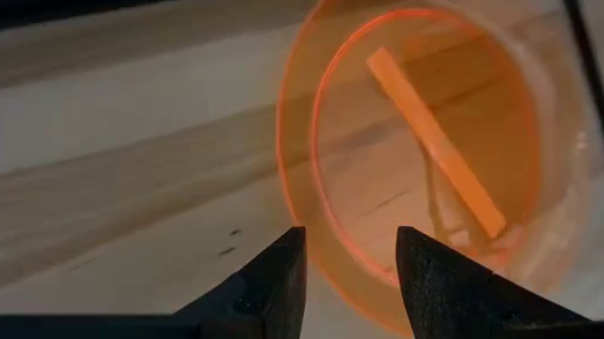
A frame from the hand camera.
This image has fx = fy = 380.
Operator: Determine the left-right offset of the orange plate located at column 435, row 143 from the fingertips. Answer in a sentence.
Robot: Measured left/right from the fingertips, the orange plate located at column 435, row 143 sits 3.8 cm right.
Operator: In the direction the gripper is pointing, how far off is the orange plate located at column 435, row 143? Answer in a sentence.
Robot: The along-axis distance from the fingertips to the orange plate located at column 435, row 143 works out to 6.0 cm.
Operator: To point my fingers straight at the orange plate located at column 435, row 143, up or down in my image? Answer in a sentence.
Robot: In the wrist camera image, pointing straight at the orange plate located at column 435, row 143 requires the gripper to move up.
